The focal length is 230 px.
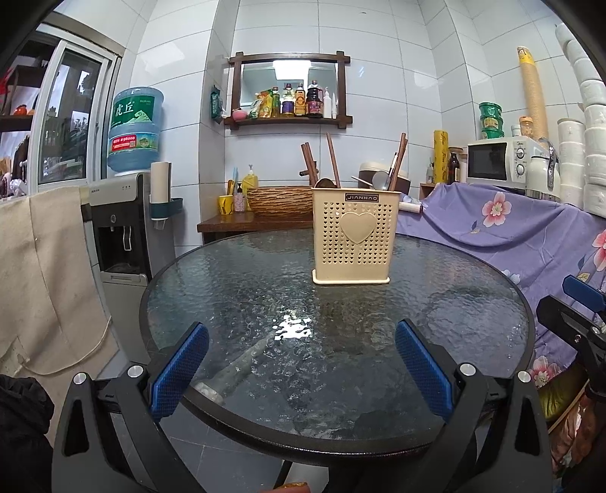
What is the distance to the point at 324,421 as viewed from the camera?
145 mm

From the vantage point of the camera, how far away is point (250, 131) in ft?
4.19

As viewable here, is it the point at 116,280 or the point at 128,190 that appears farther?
the point at 116,280

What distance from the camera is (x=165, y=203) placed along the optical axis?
802mm

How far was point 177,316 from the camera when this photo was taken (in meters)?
0.28

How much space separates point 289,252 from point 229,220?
1.890ft

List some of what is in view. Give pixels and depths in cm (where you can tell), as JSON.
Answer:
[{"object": "round glass table", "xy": [265, 288]}, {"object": "beige cloth", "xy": [38, 273]}, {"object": "beige perforated utensil holder", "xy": [355, 243], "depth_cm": 36.0}, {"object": "low wooden shelf", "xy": [246, 224], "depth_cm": 98.3}, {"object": "purple floral cloth", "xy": [511, 243]}, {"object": "water dispenser", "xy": [121, 224]}]

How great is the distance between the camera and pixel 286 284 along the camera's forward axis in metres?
0.39

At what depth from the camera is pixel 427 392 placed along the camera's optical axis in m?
0.07

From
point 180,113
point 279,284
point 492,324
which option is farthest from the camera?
point 180,113

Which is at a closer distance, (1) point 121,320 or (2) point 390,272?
(2) point 390,272

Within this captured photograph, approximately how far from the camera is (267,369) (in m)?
0.20

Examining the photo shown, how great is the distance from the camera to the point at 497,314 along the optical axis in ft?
0.85

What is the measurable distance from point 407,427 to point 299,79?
164.5 cm

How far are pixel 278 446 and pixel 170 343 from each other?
0.17 m

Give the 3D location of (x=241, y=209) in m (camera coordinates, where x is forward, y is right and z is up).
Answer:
(1.273, -0.347, 0.256)

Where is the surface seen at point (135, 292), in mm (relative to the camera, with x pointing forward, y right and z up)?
(812, -725, -161)

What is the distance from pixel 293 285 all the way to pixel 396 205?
212 millimetres
